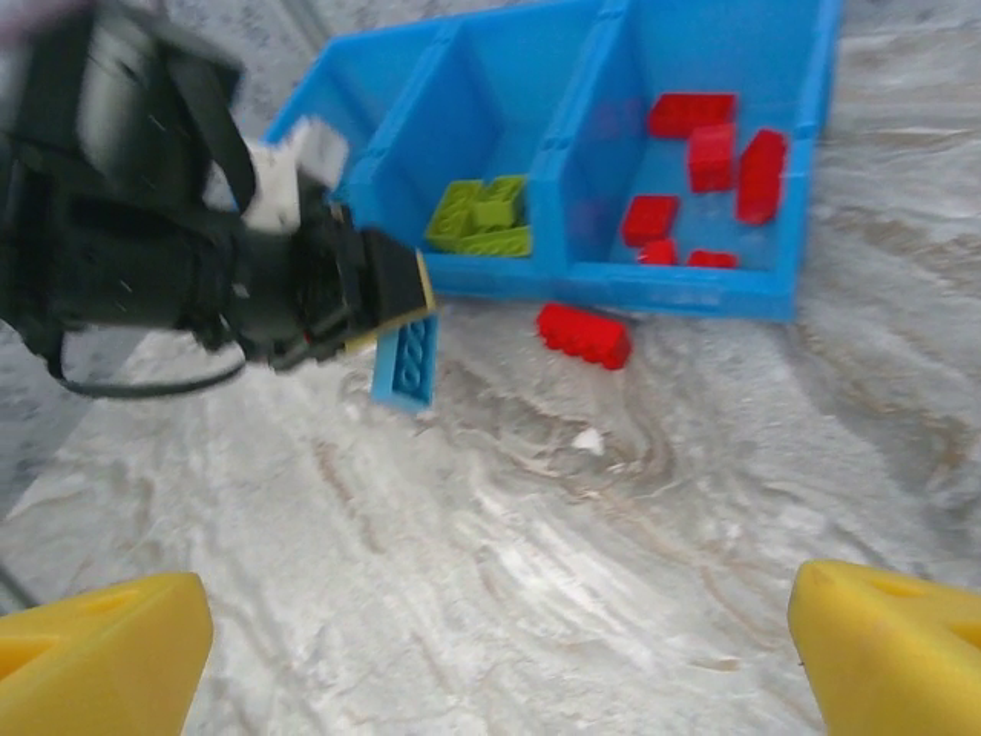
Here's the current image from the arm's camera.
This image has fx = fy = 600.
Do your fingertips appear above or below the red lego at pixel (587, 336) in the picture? below
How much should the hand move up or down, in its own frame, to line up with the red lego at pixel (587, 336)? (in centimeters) 8.1 down
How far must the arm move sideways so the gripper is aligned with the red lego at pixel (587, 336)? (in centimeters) 6.4 to the right
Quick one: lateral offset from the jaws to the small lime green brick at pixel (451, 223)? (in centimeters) 3.4 to the left
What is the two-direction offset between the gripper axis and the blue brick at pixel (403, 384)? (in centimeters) 5.2 to the left, then 8.5 down
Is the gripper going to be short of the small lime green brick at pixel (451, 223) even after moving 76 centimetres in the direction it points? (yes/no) no
